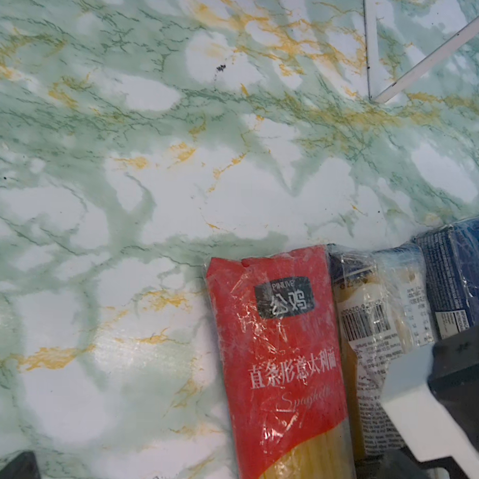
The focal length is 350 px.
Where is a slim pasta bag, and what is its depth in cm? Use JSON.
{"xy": [270, 295], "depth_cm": 20.6}
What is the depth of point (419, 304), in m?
0.250
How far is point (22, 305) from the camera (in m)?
0.184
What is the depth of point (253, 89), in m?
0.260
